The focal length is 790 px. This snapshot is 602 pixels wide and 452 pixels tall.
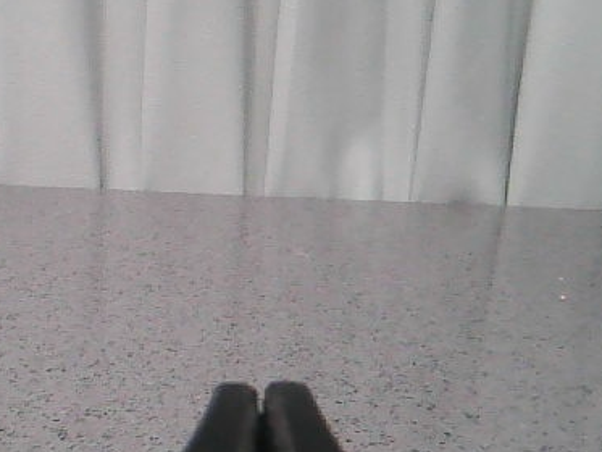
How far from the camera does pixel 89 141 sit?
738 mm

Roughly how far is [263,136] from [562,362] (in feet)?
1.251

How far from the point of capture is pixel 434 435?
1.256ft

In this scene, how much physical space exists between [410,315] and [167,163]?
1.072 feet

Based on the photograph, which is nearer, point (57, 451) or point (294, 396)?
point (294, 396)

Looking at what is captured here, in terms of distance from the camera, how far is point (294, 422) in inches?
4.04

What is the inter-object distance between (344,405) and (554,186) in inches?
18.74

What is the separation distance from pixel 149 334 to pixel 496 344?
0.669ft

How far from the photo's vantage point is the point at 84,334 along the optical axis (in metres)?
0.450

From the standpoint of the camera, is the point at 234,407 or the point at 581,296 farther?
the point at 581,296

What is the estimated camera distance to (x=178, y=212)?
0.694 meters

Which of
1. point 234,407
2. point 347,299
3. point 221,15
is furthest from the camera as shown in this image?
point 221,15

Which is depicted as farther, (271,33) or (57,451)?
(271,33)

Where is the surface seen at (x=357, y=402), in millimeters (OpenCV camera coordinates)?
(28, 88, 405)

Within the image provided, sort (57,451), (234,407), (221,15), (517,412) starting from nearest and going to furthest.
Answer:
(234,407), (57,451), (517,412), (221,15)

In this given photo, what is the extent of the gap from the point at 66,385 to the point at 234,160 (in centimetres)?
39.9

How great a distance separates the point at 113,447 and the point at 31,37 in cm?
46.7

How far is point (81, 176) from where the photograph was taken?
746 millimetres

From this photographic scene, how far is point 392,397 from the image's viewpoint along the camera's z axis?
41.4 cm

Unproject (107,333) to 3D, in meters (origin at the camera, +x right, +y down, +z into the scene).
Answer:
(-0.111, 0.062, 0.453)

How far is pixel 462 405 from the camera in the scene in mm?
413

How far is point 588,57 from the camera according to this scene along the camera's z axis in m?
0.761

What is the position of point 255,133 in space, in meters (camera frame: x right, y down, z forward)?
(-0.043, -0.089, 0.764)
